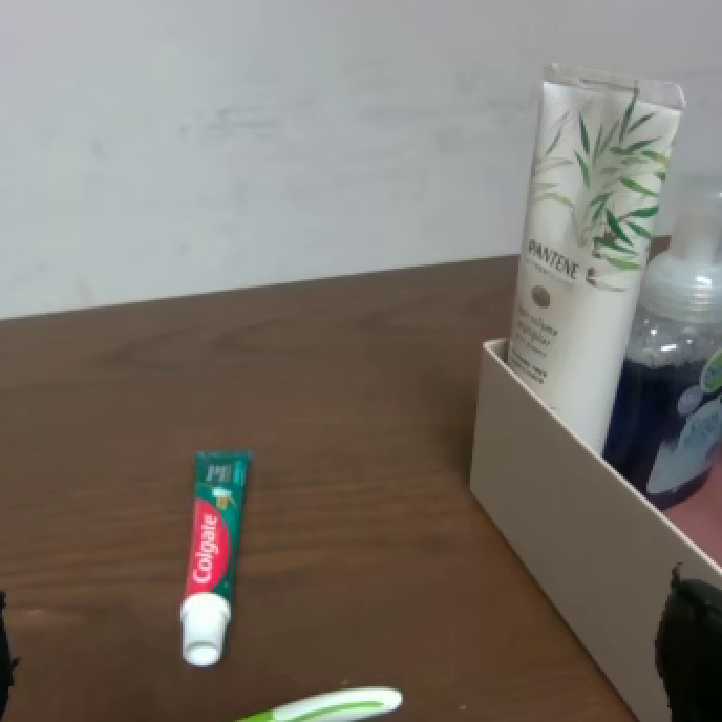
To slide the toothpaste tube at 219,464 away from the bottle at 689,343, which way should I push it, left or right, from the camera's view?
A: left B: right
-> A
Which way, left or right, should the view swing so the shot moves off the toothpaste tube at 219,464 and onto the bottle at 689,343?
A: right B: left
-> A
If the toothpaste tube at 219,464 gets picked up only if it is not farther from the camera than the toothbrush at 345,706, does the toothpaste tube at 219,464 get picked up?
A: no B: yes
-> A
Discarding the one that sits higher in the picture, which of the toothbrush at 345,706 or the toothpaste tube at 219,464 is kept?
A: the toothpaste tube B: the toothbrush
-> B
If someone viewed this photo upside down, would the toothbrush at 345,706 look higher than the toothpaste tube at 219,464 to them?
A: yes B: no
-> A
